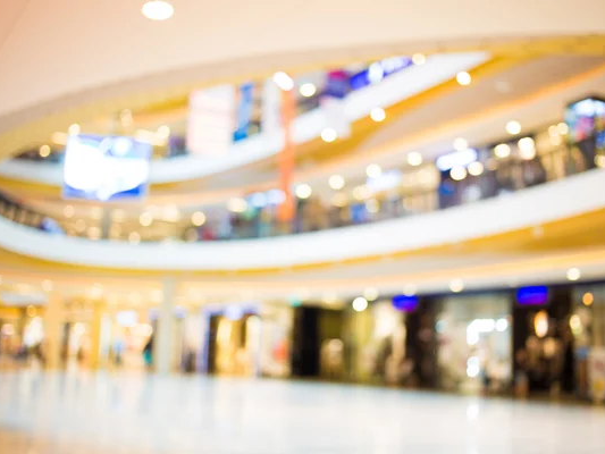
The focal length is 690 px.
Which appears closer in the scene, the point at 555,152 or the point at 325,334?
the point at 555,152

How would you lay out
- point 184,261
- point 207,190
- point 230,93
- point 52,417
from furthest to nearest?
point 207,190
point 184,261
point 230,93
point 52,417

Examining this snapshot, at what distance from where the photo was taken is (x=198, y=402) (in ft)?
43.6

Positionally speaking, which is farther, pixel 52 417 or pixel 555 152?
pixel 555 152

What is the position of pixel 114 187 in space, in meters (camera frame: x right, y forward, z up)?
(-4.01, 14.73, 0.83)

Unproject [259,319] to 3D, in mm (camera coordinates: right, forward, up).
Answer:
(-1893, 30264, -4064)

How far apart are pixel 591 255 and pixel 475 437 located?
798cm

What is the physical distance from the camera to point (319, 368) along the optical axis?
94.8ft

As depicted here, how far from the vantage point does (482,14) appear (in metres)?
4.67

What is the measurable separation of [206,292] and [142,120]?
8605 mm

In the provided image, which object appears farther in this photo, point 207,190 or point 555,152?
point 207,190

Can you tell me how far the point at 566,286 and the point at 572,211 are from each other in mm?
6288

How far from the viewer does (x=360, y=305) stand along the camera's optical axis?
26.4 meters

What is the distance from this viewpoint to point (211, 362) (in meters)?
32.4

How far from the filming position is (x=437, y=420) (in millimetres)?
11191

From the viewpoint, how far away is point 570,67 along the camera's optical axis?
1549 centimetres

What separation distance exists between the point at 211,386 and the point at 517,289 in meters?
9.32

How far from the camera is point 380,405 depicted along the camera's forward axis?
1415 centimetres

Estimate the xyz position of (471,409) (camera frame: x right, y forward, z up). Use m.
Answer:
(3.49, 14.11, -3.76)

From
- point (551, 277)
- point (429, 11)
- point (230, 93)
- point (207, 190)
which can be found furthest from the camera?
point (207, 190)

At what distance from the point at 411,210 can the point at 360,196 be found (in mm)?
5719

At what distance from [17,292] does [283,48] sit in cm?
3152

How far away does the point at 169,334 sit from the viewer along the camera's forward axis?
85.1 feet
